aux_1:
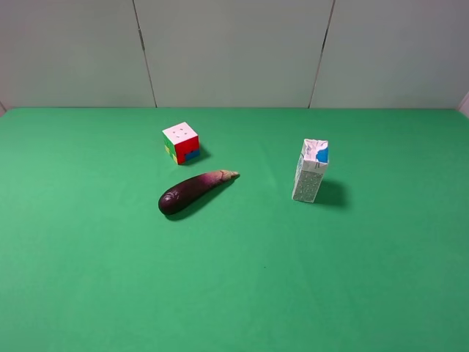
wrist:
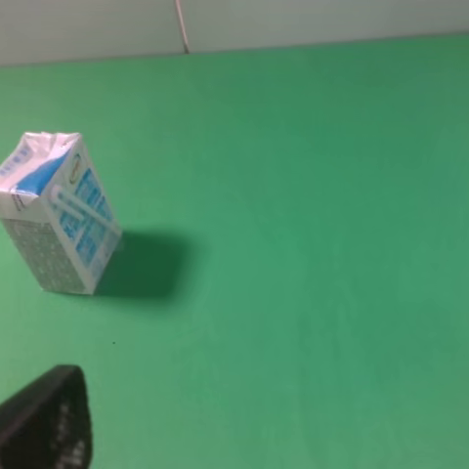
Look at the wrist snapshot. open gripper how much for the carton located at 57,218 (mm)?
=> 70 millimetres
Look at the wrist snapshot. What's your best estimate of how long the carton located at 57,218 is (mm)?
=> 113 millimetres
